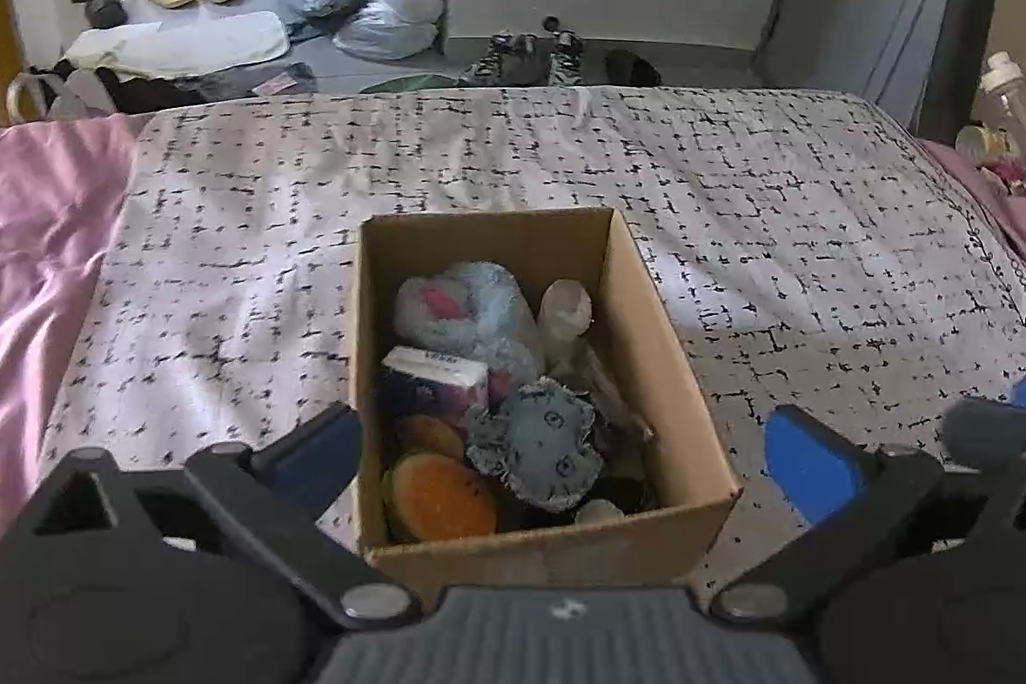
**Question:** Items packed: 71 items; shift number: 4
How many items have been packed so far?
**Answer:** 71 items

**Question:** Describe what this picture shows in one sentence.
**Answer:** A gripper with blue pads faces an open cardboard box of assorted items, including a fluffy pale blue item and a round orange one, sitting on a patterned cloth.

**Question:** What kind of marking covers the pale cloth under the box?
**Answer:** Broken dark lines crossing like a rough grid

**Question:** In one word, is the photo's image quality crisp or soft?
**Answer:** Soft

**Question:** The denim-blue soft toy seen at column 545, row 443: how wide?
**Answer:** 6.1 centimetres wide.

